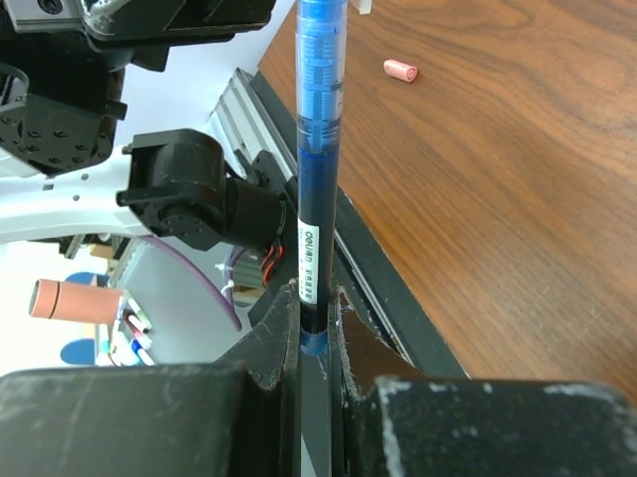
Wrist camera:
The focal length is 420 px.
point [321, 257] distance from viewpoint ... 0.114 metres.
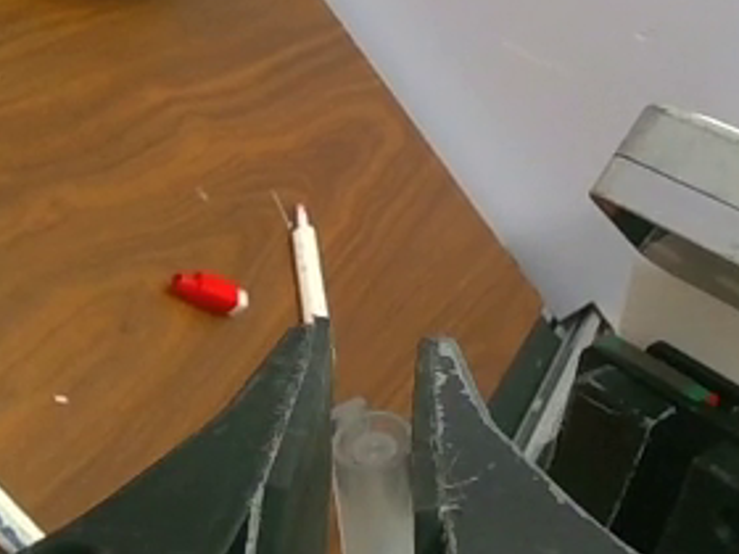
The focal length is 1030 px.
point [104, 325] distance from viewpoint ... 0.455 metres.
